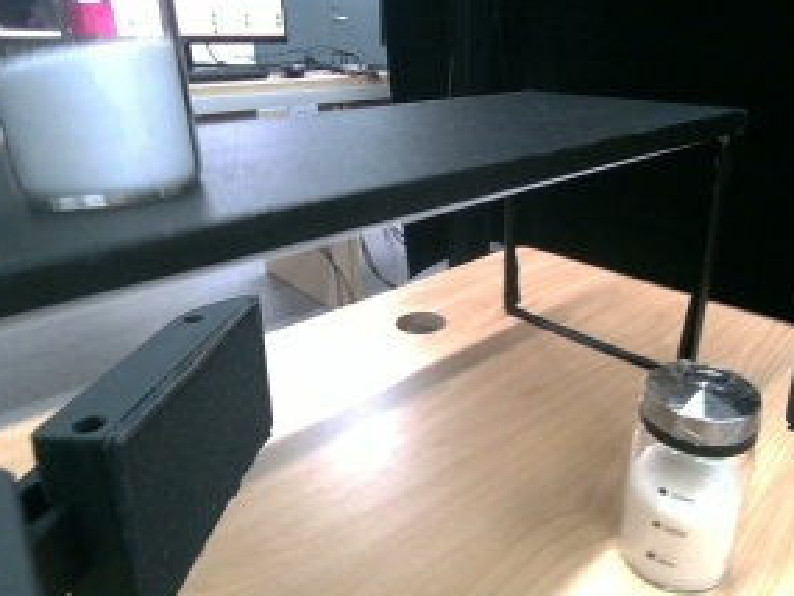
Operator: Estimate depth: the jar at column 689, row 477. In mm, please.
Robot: Around 325 millimetres
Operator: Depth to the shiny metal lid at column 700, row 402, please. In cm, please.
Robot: Around 32.0 centimetres
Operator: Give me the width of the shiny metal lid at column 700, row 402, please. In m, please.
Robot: Around 0.058 metres
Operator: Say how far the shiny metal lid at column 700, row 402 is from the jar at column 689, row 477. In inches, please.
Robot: Around 1.7 inches
